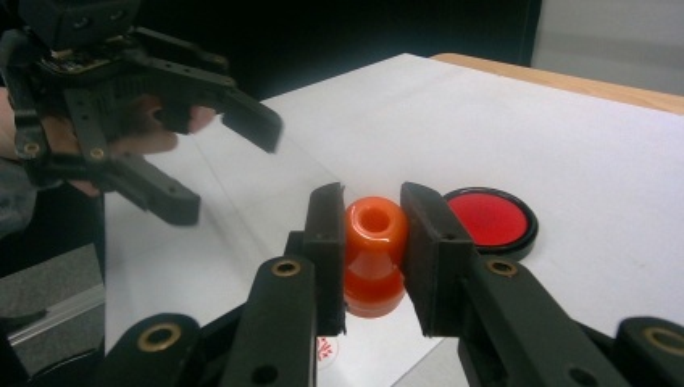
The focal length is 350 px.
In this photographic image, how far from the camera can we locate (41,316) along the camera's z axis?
42.13 inches

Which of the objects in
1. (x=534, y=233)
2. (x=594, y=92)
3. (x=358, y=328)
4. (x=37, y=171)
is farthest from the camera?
(x=594, y=92)

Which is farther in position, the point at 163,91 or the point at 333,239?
the point at 163,91

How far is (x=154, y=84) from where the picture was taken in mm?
199

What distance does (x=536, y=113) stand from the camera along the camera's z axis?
372mm

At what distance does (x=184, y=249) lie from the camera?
27.6 cm

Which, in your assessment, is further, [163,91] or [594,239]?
[594,239]

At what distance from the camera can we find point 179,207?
0.511 feet

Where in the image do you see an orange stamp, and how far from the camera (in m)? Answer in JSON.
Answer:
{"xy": [373, 257], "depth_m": 0.085}

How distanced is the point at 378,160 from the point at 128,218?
9.40 inches

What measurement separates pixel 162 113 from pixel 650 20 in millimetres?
1678

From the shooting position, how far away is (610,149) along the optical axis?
0.301 metres

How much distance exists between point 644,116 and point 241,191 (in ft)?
1.297

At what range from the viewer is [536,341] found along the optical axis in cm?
4.9

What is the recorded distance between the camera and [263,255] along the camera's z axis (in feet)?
0.841

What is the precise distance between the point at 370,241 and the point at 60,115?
0.567 ft

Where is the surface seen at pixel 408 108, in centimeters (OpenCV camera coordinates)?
(8.2, -10.2, 42.7)

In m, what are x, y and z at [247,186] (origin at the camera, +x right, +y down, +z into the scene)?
(-0.090, -0.006, 0.337)
